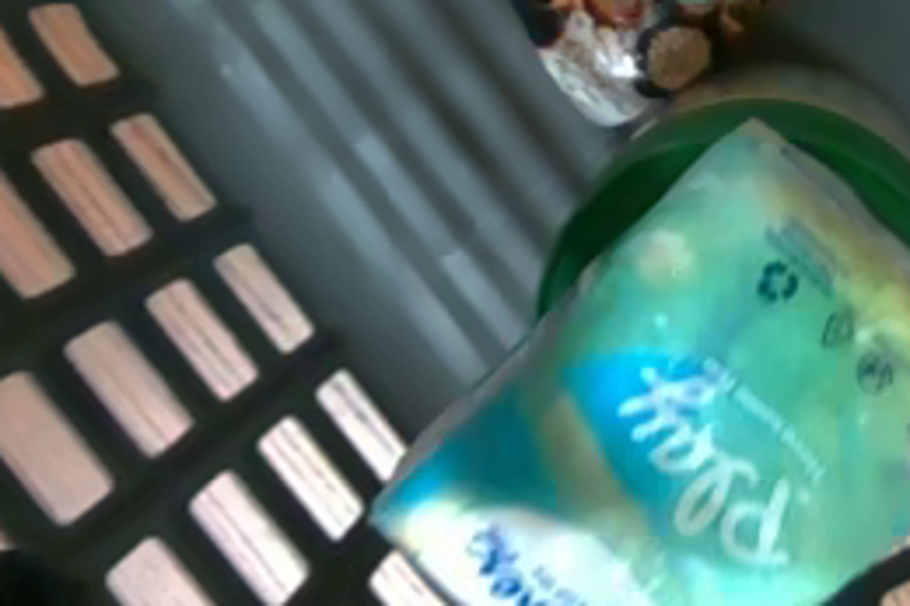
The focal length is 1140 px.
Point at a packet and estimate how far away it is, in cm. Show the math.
Location: (740, 411)
Endpoints: (561, 305), (834, 586)
Size in pixels = sqrt((834 - 561)^2 + (586 - 305)^2) = 392 px
Physical size: about 4.9 cm
Distance from the camera = focal length * physical size / size in pixels = 1140 * 4.9 / 392 = 14.2 cm
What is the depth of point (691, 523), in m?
0.143
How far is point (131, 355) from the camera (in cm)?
20.9
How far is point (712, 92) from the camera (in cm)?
19.9
